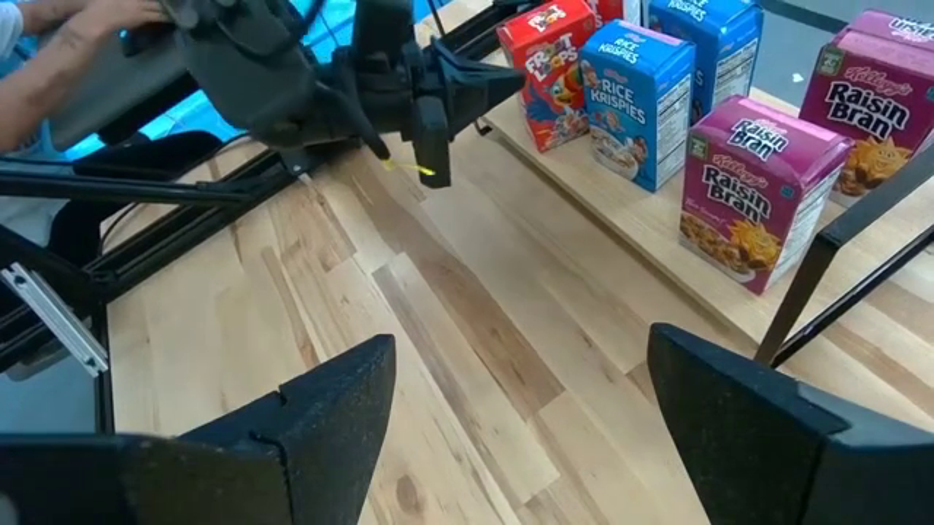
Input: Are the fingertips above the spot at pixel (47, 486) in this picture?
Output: Yes.
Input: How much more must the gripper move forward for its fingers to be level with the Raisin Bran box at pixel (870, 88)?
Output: 0.201 metres or so.
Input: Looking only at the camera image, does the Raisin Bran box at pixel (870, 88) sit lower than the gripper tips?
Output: No.
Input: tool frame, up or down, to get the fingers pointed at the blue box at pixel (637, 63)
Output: To aim directly at the blue box at pixel (637, 63), the end effector must shift, in its own frame, up.
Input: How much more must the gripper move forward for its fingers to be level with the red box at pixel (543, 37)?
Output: 0.289 metres or so.
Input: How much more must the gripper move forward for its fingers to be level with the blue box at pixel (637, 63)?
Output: 0.234 metres or so.
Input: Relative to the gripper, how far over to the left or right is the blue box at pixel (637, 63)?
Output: Approximately 0.094 metres right.
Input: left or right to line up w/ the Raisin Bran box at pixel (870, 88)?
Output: The answer is right.
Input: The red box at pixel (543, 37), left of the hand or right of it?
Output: My answer: right.
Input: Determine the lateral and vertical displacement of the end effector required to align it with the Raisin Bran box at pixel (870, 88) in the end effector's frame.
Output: The gripper should go 0.223 metres right and 0.055 metres up.
